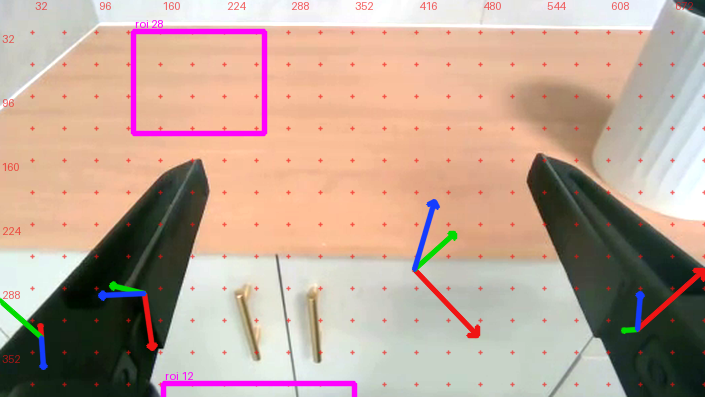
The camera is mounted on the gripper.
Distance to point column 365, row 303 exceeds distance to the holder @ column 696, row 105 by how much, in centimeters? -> ~11.0 centimeters
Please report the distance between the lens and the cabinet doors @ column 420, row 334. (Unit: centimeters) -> ~57.9 centimeters
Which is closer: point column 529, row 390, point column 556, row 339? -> Point column 556, row 339
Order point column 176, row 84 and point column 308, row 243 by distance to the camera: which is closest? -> Point column 308, row 243
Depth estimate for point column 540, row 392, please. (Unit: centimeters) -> ~71.5 centimeters
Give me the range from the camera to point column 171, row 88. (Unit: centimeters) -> ~67.0 centimeters
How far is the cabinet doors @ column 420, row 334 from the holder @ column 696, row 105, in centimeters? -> ~38.8 centimeters
